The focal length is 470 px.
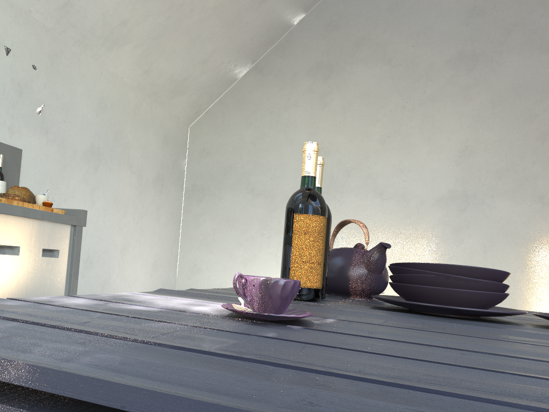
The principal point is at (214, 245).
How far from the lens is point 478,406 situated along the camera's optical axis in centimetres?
26

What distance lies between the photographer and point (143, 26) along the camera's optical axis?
3715 mm

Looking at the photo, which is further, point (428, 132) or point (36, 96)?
point (428, 132)

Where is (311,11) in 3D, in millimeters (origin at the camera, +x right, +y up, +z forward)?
(1010, 2437, 4875)

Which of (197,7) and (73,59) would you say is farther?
(197,7)

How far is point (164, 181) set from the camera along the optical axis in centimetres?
486

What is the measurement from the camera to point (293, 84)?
4895mm

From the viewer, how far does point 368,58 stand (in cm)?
463

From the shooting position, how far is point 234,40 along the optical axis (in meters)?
4.53

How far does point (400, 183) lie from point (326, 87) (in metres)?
1.23

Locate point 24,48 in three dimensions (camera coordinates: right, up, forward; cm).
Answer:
(-123, 128, 304)

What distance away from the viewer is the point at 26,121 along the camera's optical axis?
309 centimetres

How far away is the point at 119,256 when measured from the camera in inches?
165

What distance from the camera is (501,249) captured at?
4.10 meters

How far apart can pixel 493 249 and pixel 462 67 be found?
1.69 m

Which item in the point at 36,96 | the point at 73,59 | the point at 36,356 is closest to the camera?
the point at 36,356

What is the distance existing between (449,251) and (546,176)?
100 cm

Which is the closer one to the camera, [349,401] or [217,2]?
[349,401]

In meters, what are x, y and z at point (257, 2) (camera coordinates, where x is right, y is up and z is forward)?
(0.39, 2.22, 4.29)

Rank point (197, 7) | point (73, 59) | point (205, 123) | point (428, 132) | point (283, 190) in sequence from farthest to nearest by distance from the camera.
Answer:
1. point (205, 123)
2. point (283, 190)
3. point (428, 132)
4. point (197, 7)
5. point (73, 59)

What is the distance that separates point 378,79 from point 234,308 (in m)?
4.59

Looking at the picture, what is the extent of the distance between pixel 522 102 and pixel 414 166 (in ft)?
3.32

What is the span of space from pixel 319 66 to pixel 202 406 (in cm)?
508
